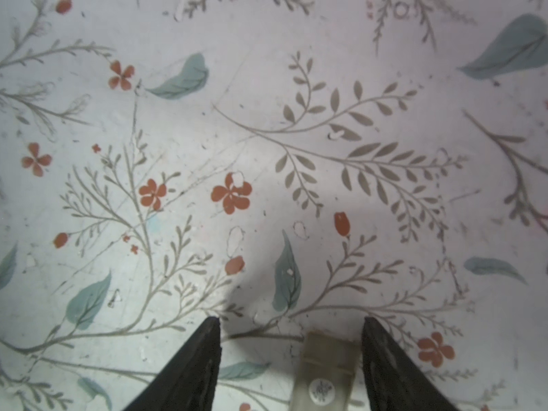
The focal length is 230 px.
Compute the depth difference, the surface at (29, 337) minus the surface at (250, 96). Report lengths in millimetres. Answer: ~25 mm.
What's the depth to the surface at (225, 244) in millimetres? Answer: ~103 mm.
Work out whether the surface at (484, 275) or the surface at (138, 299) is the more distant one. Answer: The surface at (138, 299).
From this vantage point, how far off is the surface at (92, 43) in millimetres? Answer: ~105 mm.
